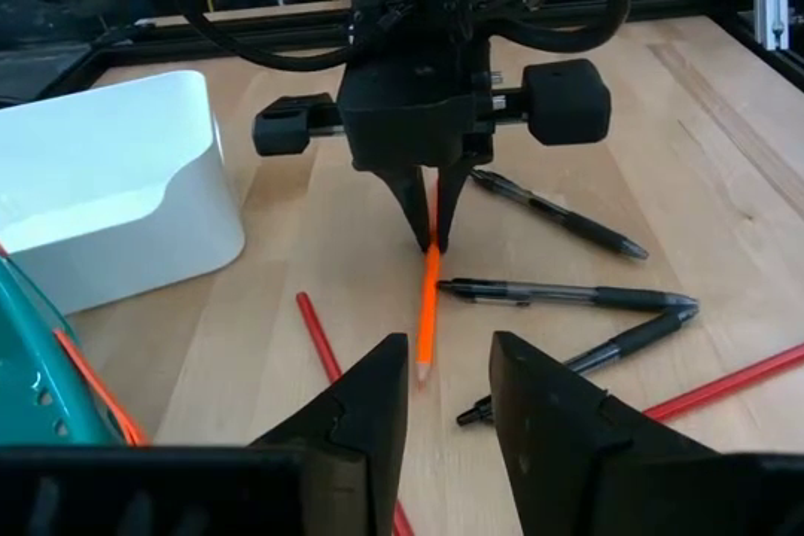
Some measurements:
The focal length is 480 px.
Question: If the wrist camera rolled 180 degrees about its lens axis, on which side of the black pen @ (576, 224) would the red pencil @ (325, 362) appear, left or right?
Answer: Right.

Question: Of the black pen @ (576, 224) or the red pencil @ (325, 362), which would a right-moving sweep hit last?
Answer: The black pen.

Question: Scanning this photo from top to bottom, which do you reach first, the black pen @ (576, 224) or the red pencil @ (325, 362)?
Answer: The black pen.

Question: Suppose a robot must pull the teal basket @ (54, 396), not push it, so it lines up with the image centre. Which side of the teal basket @ (54, 396) should the gripper hold, left or right?
Answer: Right.

